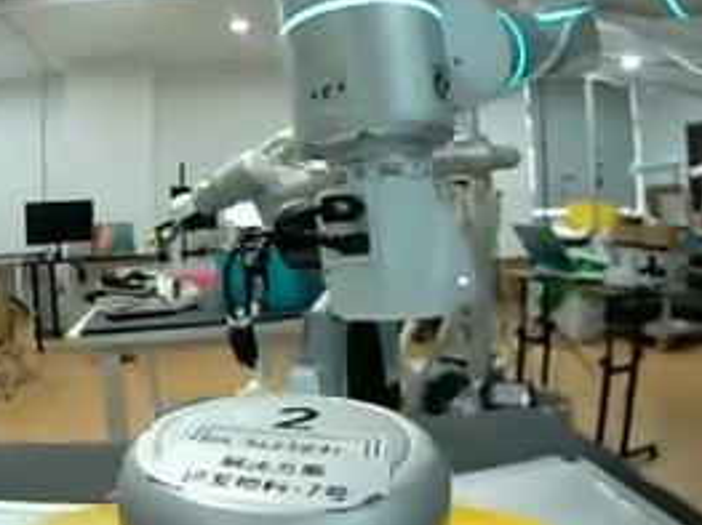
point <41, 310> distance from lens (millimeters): 4350
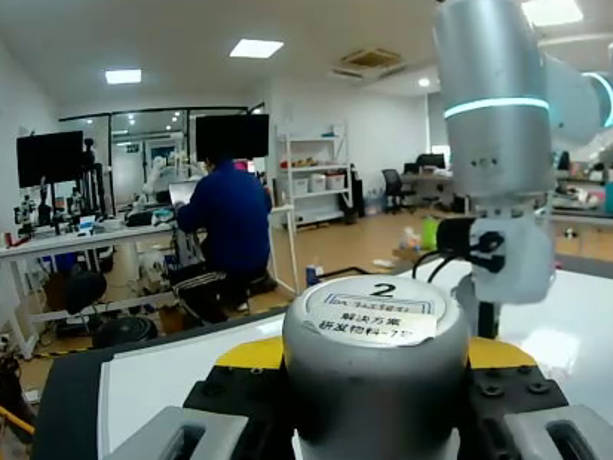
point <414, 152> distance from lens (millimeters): 5972
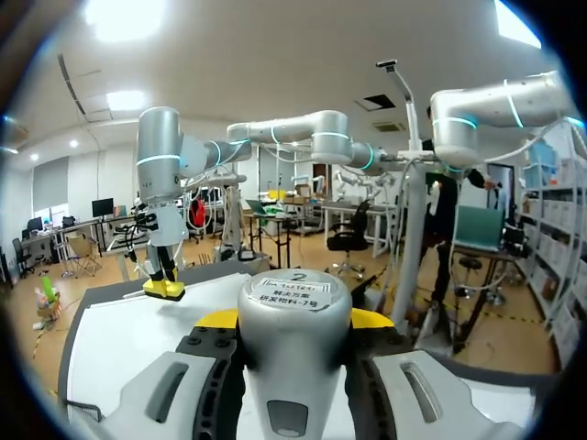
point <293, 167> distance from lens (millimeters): 5404
